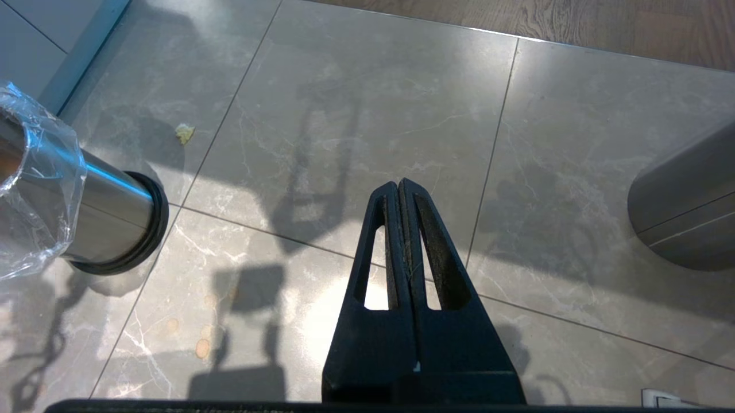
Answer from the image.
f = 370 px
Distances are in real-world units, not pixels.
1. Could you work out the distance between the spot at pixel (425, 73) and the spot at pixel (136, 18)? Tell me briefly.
I'd say 756 mm.
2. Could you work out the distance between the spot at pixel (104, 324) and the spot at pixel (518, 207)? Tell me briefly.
I'd say 835 mm.
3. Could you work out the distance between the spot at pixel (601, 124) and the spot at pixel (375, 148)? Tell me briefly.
I'd say 466 mm.
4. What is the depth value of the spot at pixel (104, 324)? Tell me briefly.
708 mm.
